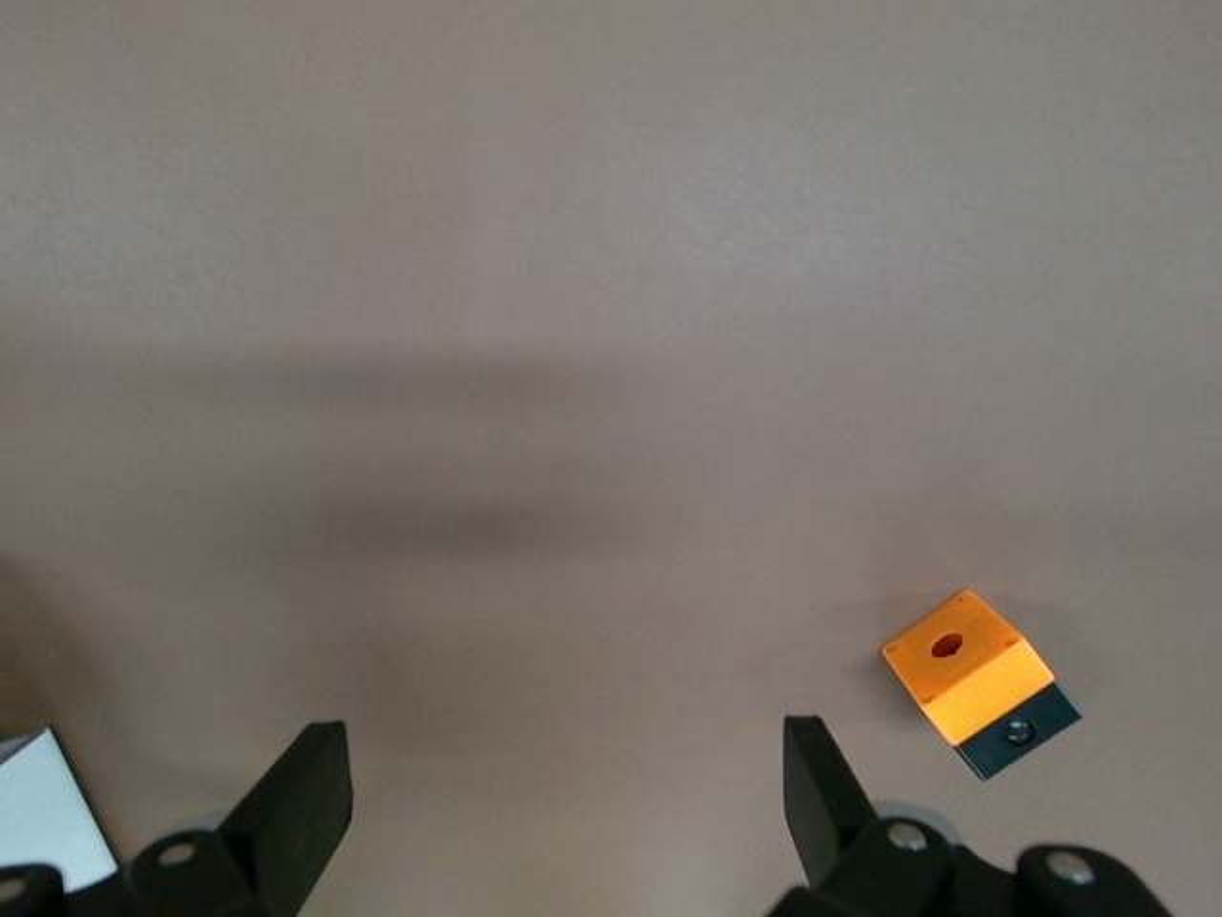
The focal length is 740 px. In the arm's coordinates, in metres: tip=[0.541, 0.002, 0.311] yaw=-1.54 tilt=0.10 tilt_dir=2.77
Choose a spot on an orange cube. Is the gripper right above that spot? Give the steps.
Orange cube: at (967, 669)
Going straight down, the gripper lands at: (614, 451)
Gap right in the picture ≈ 0.207 m
Gap up in the picture ≈ -0.117 m
Picture right, in the arm's axes = (cos(yaw), sin(yaw)) = (cos(-1.54), sin(-1.54)) = (0.031, -1.000)
Picture up, in the arm's axes = (-sin(yaw), cos(yaw)) = (1.000, 0.031)
Move = gap right · picture right + gap up · picture up = 0.207 · (0.031, -1.000) + (-0.117) · (1.000, 0.031) = (-0.111, -0.211) m
Goal = tip + move = (0.541, 0.002) + (-0.111, -0.211) = (0.430, -0.209) m
Length of the move = √((-0.111)² + (-0.211)²) = 0.238 m
Lined up (within 0.02 m)? 0.238 ≥ 0.02, so no
